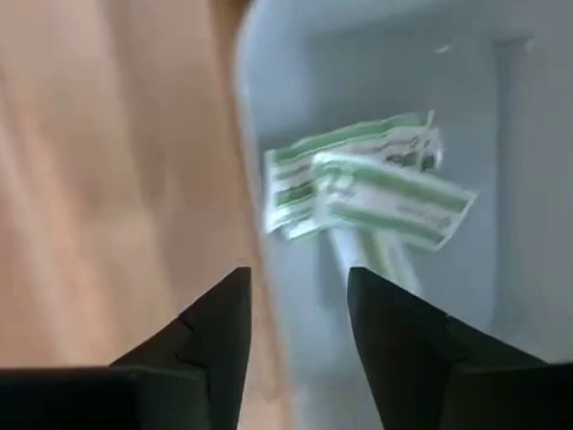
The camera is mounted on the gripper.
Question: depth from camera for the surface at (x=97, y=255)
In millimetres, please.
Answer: 173 millimetres

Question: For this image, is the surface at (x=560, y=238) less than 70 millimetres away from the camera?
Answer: no

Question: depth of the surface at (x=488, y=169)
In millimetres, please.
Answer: 199 millimetres

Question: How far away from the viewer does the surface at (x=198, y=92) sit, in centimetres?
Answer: 16.3 centimetres

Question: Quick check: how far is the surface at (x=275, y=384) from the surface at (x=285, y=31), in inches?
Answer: 7.0 inches

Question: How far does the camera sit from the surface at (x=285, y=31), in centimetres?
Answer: 16.1 centimetres

